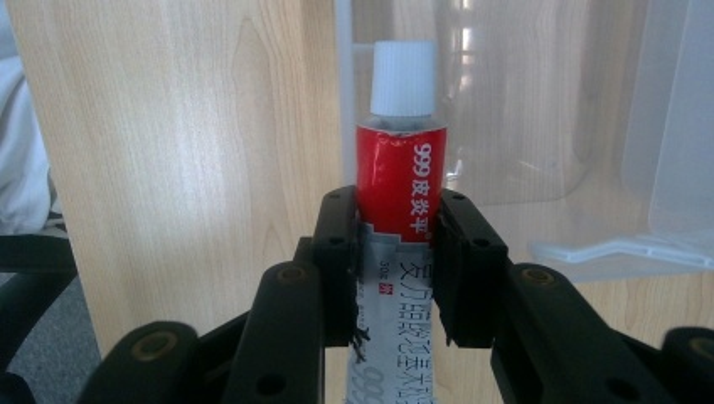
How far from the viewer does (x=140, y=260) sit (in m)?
0.241

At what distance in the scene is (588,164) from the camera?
260 mm

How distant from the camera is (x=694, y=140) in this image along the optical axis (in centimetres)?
26.5

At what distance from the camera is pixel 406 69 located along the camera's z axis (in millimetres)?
82

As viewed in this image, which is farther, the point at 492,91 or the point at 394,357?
the point at 492,91

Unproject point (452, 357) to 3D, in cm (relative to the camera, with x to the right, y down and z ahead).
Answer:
(7.7, 12.5, 29.2)

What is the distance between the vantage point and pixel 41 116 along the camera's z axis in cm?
21.2

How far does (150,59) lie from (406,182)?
0.198 m

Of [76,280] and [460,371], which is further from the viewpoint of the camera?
[76,280]

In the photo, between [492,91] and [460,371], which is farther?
[460,371]

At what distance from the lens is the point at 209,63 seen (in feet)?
0.705

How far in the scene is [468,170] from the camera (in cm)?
25.2

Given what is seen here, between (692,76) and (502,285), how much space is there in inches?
11.34

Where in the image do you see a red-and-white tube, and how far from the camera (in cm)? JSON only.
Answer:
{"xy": [396, 194], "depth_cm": 8.5}

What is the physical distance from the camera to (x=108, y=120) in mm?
217

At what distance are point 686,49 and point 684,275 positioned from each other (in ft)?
0.578

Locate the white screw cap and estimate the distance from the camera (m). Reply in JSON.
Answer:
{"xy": [403, 78], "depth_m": 0.083}

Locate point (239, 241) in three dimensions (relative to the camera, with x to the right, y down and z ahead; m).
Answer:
(-0.078, 0.027, 0.246)

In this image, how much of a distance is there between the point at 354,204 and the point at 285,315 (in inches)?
1.67
